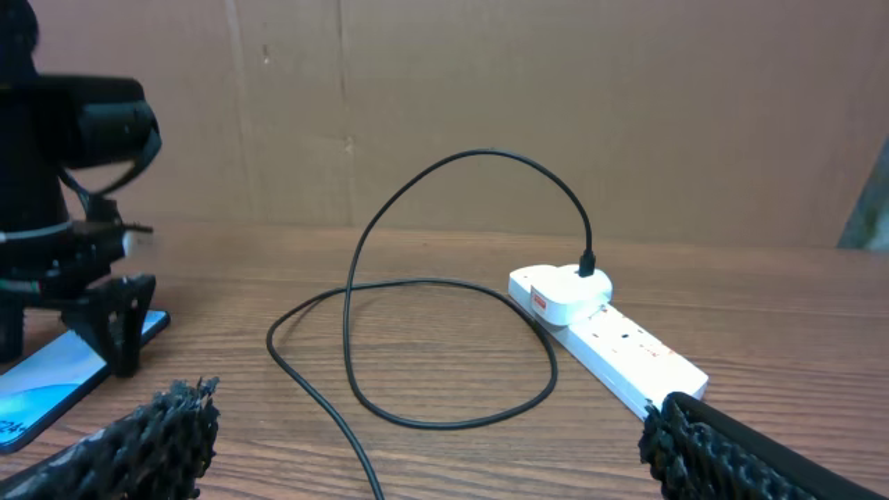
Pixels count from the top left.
**Question:** Are my finger tips less than 70 centimeters off from the phone? Reply YES or NO.
**Answer:** YES.

